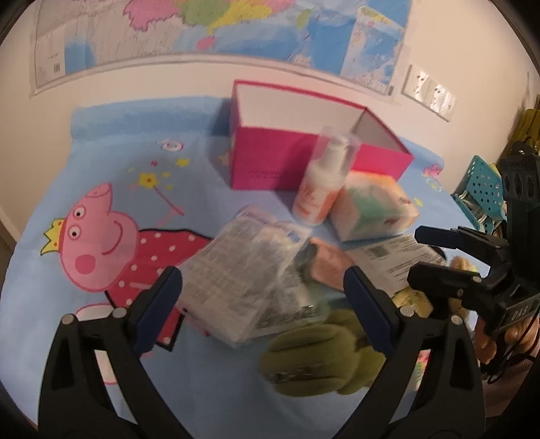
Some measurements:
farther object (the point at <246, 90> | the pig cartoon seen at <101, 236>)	The point at <246, 90>
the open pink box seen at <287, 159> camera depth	24.4 centimeters
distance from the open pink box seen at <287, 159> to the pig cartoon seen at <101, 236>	23.6 centimeters
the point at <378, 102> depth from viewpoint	38.9 centimeters
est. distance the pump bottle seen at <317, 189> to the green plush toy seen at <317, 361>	16.5 centimeters
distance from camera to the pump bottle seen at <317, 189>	21.4 centimeters
